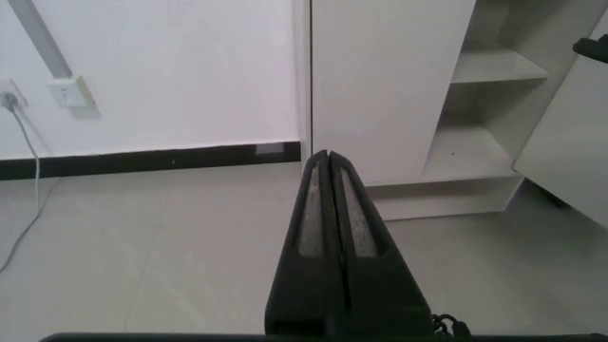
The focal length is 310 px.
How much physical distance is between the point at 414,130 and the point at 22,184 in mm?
899

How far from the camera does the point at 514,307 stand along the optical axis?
20.59 inches

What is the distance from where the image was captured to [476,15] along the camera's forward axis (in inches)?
23.91

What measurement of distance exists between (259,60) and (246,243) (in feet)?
1.23

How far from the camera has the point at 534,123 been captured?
532 millimetres

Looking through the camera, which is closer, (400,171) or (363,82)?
(363,82)

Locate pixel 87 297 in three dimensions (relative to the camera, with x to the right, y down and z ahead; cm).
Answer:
(-38.0, 22.1, 55.2)

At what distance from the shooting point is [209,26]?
1.940ft

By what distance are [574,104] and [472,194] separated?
0.25 m

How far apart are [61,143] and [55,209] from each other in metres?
0.15

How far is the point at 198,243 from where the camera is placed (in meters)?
0.63

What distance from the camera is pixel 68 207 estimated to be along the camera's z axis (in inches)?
27.46

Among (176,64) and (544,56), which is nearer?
(544,56)

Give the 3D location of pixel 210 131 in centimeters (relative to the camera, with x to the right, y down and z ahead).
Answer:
(-21.1, -10.1, 72.7)

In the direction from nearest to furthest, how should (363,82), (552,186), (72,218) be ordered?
(363,82), (552,186), (72,218)

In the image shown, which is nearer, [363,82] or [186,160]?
[363,82]

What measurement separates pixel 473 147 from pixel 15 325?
900 mm

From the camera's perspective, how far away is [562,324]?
50.1cm

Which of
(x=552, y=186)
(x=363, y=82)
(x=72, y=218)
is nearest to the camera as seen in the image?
(x=363, y=82)

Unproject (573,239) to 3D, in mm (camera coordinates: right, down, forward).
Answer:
(555, 133, 620)

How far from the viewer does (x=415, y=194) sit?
674mm

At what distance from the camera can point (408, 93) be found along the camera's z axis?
462mm

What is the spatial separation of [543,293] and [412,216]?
258mm
